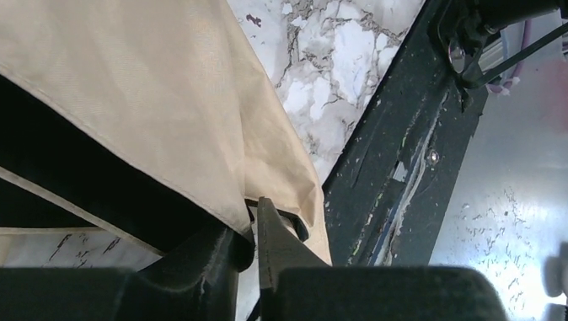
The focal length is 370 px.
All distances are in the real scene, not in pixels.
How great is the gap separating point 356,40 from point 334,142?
0.072 metres

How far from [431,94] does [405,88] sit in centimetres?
3.8

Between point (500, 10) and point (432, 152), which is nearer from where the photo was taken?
point (432, 152)

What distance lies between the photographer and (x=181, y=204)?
0.431 ft

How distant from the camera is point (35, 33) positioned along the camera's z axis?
0.288ft

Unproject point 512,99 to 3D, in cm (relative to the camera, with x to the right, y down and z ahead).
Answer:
(26.6, -7.1, 43.3)

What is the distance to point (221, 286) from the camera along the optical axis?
0.088 metres

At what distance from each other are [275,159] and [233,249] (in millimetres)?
48

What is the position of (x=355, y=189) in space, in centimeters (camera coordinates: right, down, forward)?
(4.5, 1.9, 23.4)

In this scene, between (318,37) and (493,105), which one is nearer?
(318,37)

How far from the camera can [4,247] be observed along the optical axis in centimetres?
10.9

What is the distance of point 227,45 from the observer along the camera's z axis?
0.464 ft

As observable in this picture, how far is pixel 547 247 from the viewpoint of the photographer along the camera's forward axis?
0.506 metres

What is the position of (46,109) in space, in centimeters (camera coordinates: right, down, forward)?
(-7.2, -1.6, 10.6)

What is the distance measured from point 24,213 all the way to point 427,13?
12.49 inches

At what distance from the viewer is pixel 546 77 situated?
53.6cm

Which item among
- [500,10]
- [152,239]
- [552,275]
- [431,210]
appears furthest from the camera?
[552,275]

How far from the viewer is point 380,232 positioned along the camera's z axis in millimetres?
248

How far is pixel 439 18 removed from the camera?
310 mm

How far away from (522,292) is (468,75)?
0.272 m

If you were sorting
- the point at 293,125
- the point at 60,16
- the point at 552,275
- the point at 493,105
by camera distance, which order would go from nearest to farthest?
the point at 60,16 < the point at 293,125 < the point at 493,105 < the point at 552,275

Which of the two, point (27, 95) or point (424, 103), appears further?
point (424, 103)

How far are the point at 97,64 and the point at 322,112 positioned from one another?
13.7 cm
